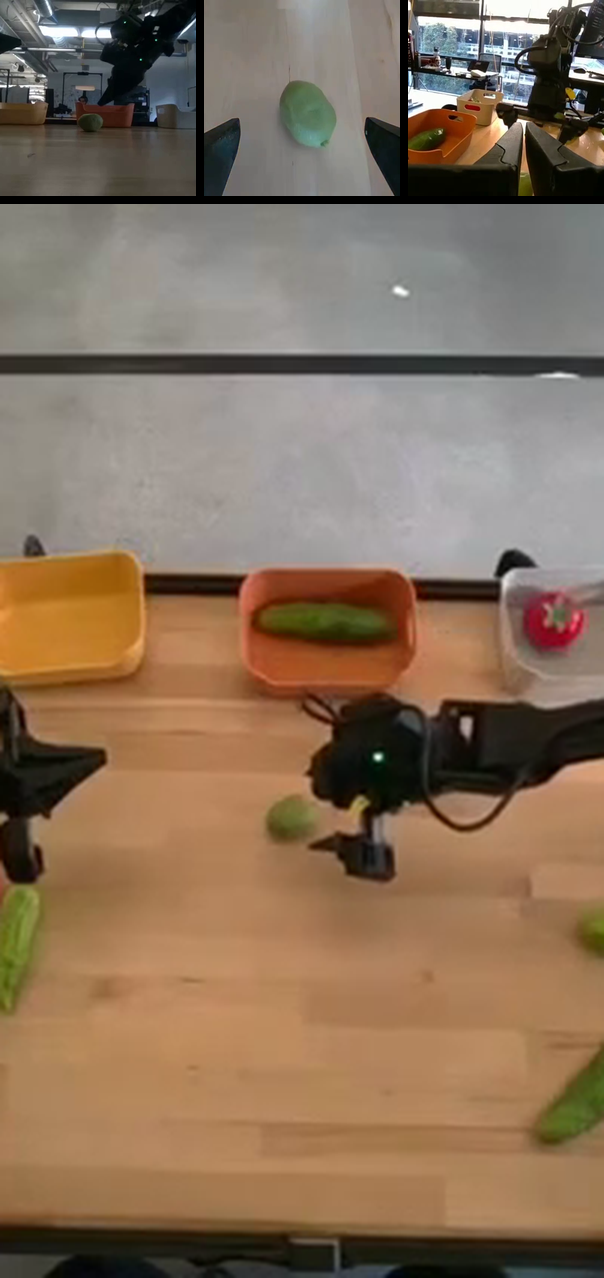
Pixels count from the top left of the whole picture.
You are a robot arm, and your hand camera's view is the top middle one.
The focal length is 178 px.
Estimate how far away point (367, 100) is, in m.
0.182
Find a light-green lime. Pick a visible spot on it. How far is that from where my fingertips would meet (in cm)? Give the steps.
Where the fingertips would meet: pixel (301, 128), depth ≈ 10.9 cm
Light-green lime: pixel (307, 113), depth ≈ 13.8 cm
Forward = object depth - fingertip depth = 13.8 - 10.9 = 2.9 cm
Right of the fingertips ≈ 0.7 cm
Down from the fingertips ≈ -0.7 cm
Distance = √(forward² + right² + down²) = √(2.9² + 0.7² + (-0.7)²) = 3.1 cm
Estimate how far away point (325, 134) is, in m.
0.140
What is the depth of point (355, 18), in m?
0.222
